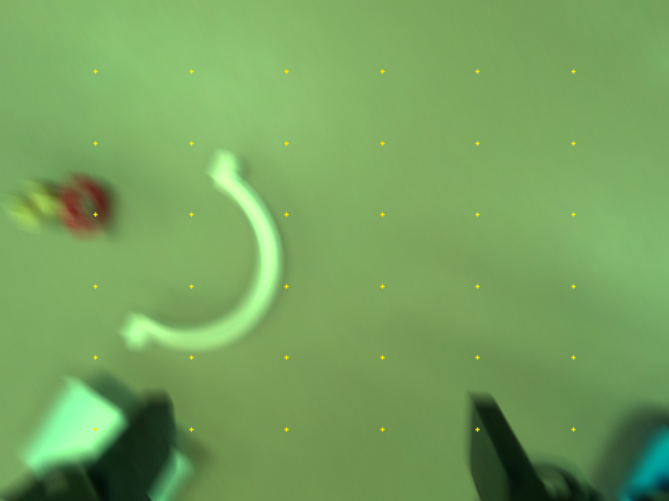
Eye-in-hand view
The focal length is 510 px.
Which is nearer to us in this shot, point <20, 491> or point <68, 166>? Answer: Point <20, 491>
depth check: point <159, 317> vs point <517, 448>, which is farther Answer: Point <159, 317>
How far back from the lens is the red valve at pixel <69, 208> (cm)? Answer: 43.8 centimeters
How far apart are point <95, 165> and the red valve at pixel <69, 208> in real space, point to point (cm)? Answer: 5.9 centimeters
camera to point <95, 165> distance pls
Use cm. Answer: 47.7 centimeters
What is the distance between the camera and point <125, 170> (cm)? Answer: 47.5 centimeters
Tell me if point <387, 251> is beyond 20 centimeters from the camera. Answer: Yes
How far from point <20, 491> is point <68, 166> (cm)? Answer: 43.7 centimeters
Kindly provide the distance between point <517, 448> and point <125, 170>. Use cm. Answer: 44.5 centimeters
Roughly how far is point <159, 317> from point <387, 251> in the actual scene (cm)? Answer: 22.9 centimeters
